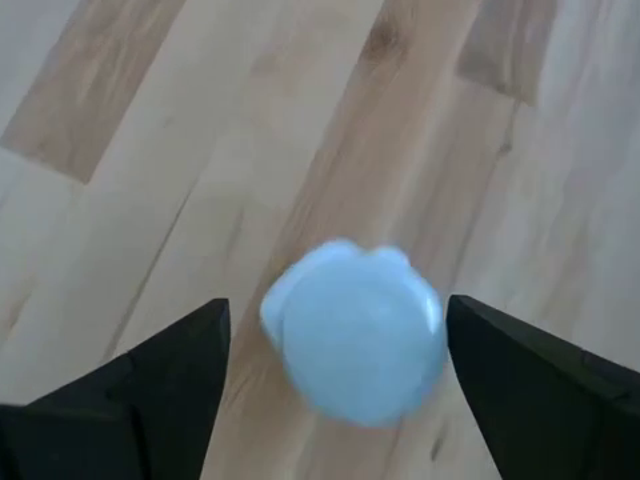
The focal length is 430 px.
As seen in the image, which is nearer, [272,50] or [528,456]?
[528,456]

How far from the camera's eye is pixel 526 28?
8.39 inches

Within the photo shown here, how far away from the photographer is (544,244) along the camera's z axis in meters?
0.195

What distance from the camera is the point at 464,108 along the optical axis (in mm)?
204

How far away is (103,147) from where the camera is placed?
0.624ft

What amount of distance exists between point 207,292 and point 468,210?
0.121 meters

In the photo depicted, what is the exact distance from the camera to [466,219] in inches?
7.67

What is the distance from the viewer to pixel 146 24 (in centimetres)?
20.2

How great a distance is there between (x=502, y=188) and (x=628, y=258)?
0.207 ft

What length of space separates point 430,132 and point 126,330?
160 mm

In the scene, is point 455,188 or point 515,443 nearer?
point 515,443

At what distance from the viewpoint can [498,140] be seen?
202 mm

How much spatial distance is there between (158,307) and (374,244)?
97 mm

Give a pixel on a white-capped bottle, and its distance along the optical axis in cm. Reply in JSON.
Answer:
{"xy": [354, 332], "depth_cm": 10.1}

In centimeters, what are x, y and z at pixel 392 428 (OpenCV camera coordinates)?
(3.0, 7.8, 17.7)

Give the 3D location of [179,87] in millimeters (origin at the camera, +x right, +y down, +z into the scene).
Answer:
(-65, -71, 197)

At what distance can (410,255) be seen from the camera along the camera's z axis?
0.625 feet
